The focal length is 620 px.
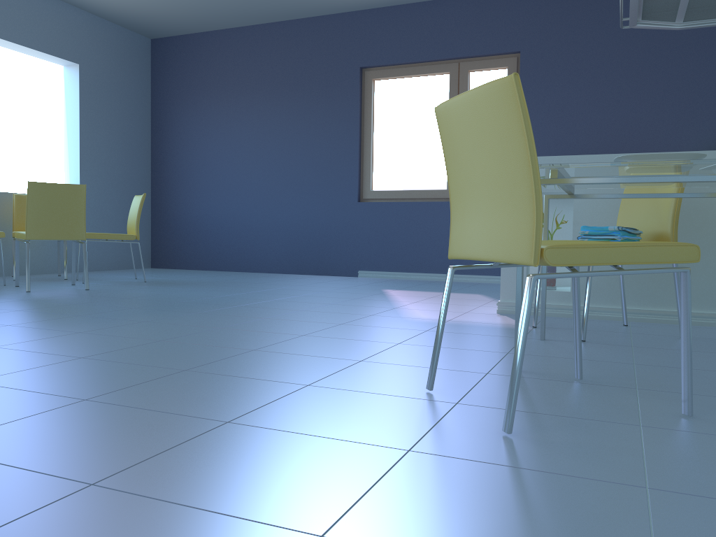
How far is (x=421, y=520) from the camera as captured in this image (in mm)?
839

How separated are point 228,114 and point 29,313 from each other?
3.95 m

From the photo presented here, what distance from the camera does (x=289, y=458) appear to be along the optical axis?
1.07 meters

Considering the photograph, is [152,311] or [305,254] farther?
[305,254]

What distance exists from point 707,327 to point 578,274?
6.40 feet

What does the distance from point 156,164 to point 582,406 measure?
6.19 meters

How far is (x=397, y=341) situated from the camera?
89.9 inches

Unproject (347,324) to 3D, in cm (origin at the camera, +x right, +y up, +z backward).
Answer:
(-5, -25, -270)

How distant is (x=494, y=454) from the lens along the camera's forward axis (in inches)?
43.4

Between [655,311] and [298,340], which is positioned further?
[655,311]

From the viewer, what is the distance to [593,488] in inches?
37.7

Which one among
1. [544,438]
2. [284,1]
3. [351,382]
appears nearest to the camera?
[544,438]

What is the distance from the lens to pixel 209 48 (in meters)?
6.47

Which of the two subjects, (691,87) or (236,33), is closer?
(691,87)

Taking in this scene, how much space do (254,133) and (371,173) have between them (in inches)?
53.0

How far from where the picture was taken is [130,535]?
78cm

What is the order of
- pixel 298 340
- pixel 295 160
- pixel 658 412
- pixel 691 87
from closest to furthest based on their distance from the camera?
pixel 658 412
pixel 298 340
pixel 691 87
pixel 295 160

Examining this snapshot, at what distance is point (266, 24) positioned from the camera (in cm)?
619

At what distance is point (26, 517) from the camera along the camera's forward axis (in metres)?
0.83

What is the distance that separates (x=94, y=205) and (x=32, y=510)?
227 inches

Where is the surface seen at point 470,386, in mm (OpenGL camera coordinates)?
(293, -306, -1608)

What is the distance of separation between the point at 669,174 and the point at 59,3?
5.72 meters

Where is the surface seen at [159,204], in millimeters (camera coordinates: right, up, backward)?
(-2175, 702, -6802)
